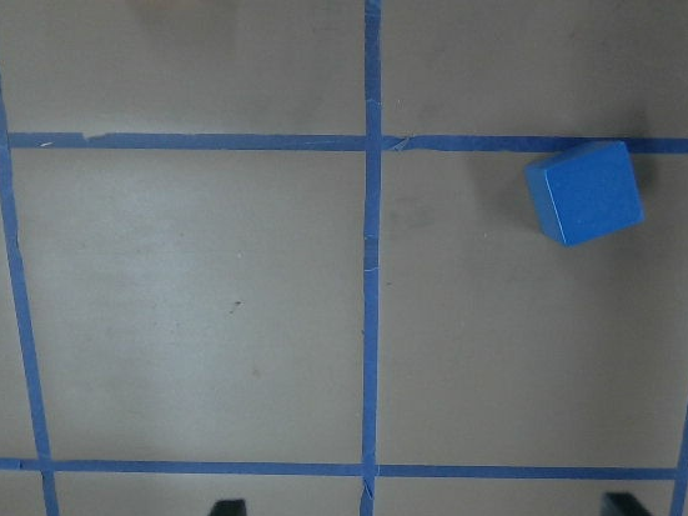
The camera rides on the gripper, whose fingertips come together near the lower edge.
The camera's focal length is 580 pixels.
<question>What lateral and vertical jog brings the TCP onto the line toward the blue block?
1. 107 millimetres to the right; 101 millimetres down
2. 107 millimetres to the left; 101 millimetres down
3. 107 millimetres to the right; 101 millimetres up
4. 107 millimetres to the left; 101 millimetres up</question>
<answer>3</answer>
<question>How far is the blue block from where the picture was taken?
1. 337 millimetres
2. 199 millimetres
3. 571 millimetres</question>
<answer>1</answer>
